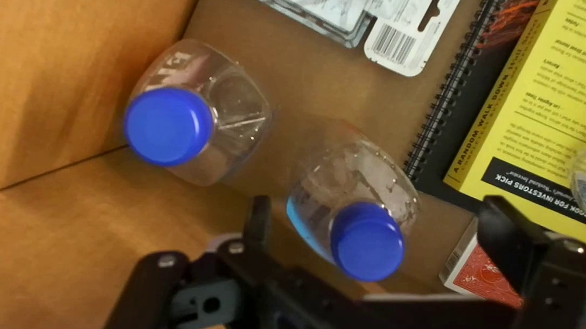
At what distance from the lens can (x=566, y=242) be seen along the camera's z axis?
119 millimetres

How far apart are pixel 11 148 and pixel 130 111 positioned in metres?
0.072

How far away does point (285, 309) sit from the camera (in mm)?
86

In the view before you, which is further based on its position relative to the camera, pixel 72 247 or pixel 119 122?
pixel 119 122

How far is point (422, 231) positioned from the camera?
341 millimetres

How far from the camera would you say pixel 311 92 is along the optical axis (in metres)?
0.322

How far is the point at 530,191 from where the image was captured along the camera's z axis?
0.951 ft

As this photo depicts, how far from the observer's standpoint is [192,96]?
155 mm

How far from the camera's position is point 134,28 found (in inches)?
9.39

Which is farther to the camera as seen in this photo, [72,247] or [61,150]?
[61,150]

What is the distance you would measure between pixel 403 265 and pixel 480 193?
99mm

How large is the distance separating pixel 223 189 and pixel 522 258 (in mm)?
242

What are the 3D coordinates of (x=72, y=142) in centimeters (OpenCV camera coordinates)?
(-12.6, -1.2, 23.1)

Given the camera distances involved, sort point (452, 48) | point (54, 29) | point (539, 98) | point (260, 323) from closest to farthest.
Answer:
point (260, 323)
point (54, 29)
point (539, 98)
point (452, 48)

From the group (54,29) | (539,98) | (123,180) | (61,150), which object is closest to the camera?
(54,29)

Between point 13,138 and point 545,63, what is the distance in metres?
0.320

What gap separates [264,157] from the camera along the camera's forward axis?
33.3 centimetres

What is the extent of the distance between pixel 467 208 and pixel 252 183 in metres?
0.182

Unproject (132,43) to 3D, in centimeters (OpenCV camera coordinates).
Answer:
(-9.7, -7.3, 24.5)

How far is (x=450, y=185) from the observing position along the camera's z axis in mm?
309

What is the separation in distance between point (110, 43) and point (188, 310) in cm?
16.8

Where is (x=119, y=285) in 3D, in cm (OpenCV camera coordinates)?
(-7.2, 5.0, 16.4)

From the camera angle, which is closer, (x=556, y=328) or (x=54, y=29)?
(x=556, y=328)
